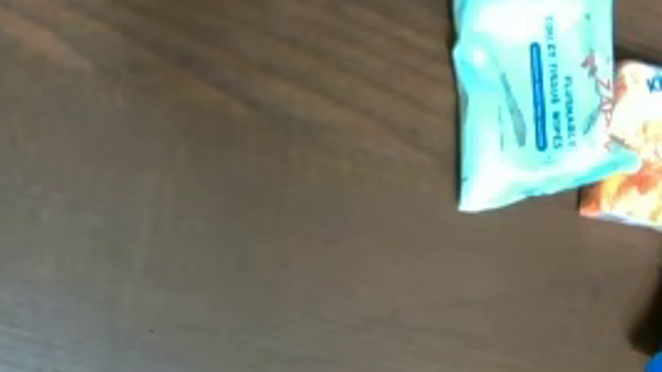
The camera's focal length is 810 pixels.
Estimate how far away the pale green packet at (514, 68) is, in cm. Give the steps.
Actual size ≈ 7.4 cm
Opposite edges: (458, 72), (613, 62)
Size in pixels = √((613 − 458)² + (72 − 62)²) = 155 px
Depth = focal length × actual size ÷ size in pixels = 810 × 7.4 ÷ 155 = 38.7 cm
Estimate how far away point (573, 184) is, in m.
0.374
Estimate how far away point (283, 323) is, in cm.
36.0
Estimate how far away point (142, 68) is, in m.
0.353
